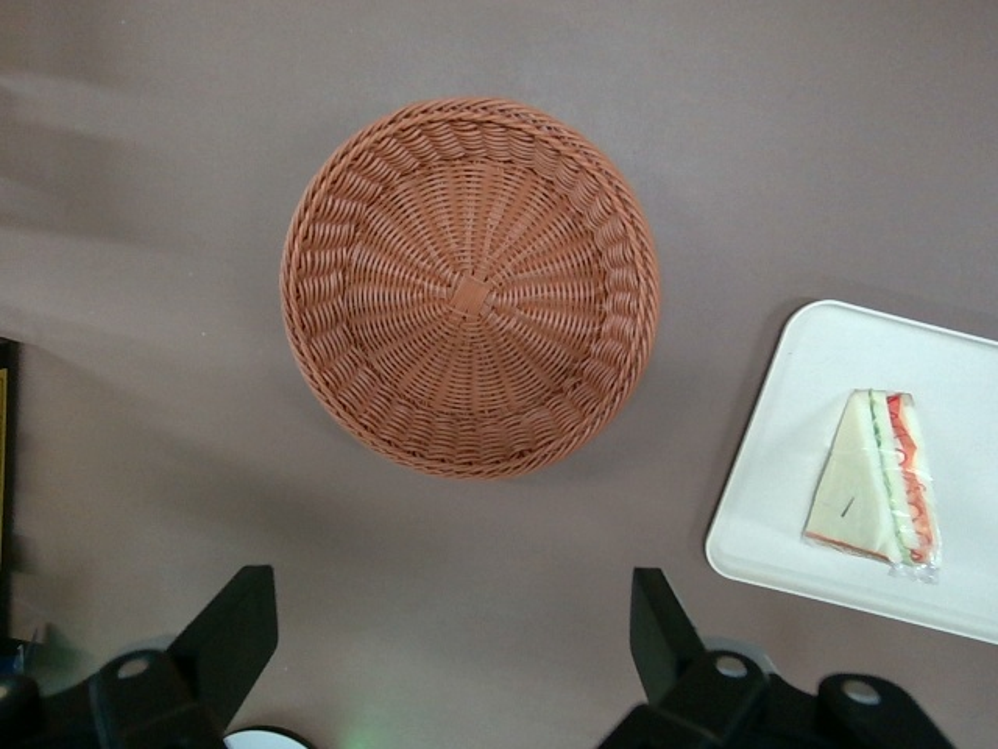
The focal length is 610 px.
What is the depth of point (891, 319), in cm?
49.6
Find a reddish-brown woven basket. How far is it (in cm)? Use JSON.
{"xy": [470, 272], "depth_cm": 49.5}
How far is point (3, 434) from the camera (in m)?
0.558
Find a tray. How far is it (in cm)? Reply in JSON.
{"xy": [839, 347], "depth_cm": 50.7}
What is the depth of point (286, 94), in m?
0.487
